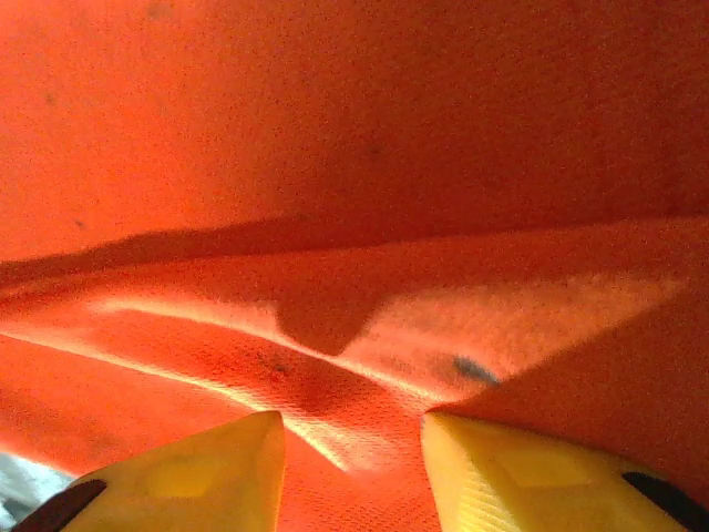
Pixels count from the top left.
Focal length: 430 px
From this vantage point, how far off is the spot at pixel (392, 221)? 7.6 centimeters
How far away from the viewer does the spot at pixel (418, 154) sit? 7.0 centimeters
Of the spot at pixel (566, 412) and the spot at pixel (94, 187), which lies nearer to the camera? the spot at pixel (566, 412)
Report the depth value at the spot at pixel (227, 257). 9.7 centimeters
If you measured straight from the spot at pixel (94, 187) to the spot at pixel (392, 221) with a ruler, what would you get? 8.1 centimeters
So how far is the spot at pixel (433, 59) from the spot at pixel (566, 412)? 6.2 centimeters
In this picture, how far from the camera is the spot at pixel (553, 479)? 6.4 centimeters
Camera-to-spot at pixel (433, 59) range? 6.2 centimeters
